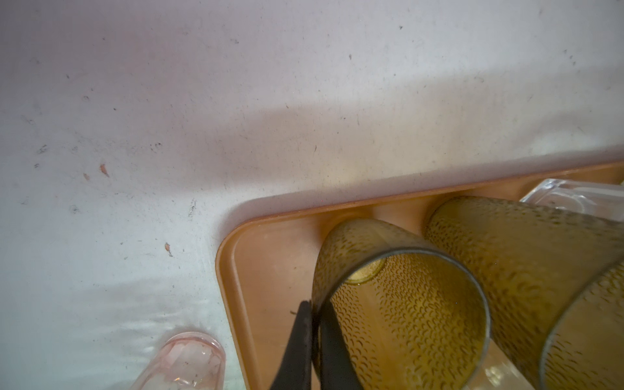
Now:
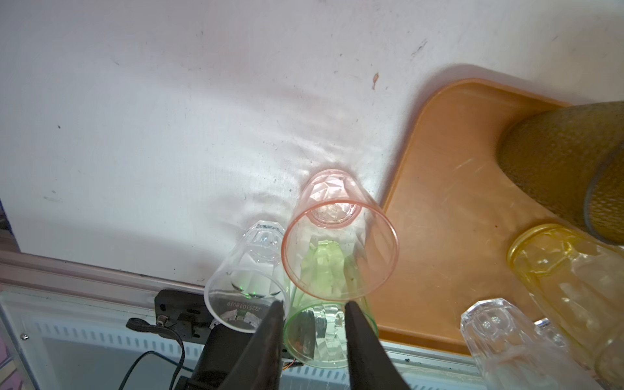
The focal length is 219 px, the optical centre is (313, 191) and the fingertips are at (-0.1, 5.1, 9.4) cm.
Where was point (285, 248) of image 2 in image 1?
out of view
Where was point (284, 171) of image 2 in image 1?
[130, 355]
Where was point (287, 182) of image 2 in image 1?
[139, 363]
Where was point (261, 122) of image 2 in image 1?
[80, 325]
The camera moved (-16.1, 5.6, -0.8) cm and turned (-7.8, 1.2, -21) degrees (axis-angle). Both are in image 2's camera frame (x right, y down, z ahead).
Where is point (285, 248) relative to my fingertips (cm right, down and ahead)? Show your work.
Match in image 1: out of view, so can't triangulate
Estimated depth ≈ 14.0 cm
Right of the camera ≈ -1.8 cm
Down from the camera ≈ 3.4 cm
Offset = (right, down, depth) - fingertips = (-1.8, 3.4, 14.0) - (-0.1, 5.1, 9.4) = (-1.7, -1.7, 4.6) cm
Between the fingers? no
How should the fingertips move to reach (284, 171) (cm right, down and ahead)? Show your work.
Match in image 1: (130, 355)
Lens distortion: small
Corrected for the turn = (130, 355) rotated by (7.8, -1.2, 21) degrees = (95, 245)
Disparity in x = 95 - 284 = -189 px
Pixels from centre = 95 - 313 = -218 px
Depth = (focal length * move right - pixels from centre * move ahead) / disparity = (219 * (-16.1) - (-218) * (-0.8)) / (-189) = (-3525.9 - 174.4) / (-189) = -3700.3 / (-189) = 19.6 cm
Right of the camera = (x - centre x) * depth / focal length = (284 - 313) * 19.6 / 219 = -2.6 cm
Down from the camera = (y - centre y) * depth / focal length = (171 - 191) * 19.6 / 219 = -1.8 cm
Offset = (right, down, depth) - fingertips = (-2.6, -1.8, 19.6) - (-0.1, 5.1, 9.4) = (-2.5, -6.9, 10.2) cm
Between the fingers? no
